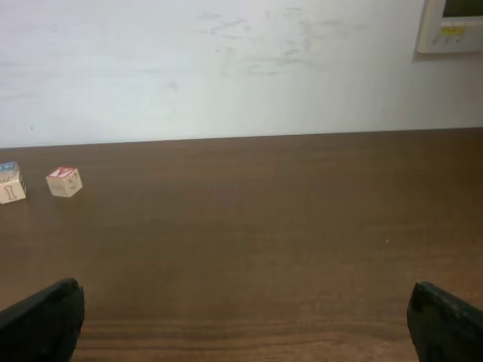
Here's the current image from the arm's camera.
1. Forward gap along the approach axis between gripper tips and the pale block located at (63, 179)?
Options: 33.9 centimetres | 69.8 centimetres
33.9 centimetres
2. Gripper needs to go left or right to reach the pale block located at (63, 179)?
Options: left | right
left
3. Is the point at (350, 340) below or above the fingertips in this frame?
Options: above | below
below
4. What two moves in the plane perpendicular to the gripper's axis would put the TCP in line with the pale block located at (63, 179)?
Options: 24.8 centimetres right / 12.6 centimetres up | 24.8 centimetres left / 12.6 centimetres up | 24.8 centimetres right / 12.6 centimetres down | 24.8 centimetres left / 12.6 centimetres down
24.8 centimetres left / 12.6 centimetres down
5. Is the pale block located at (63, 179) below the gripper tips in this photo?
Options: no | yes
no
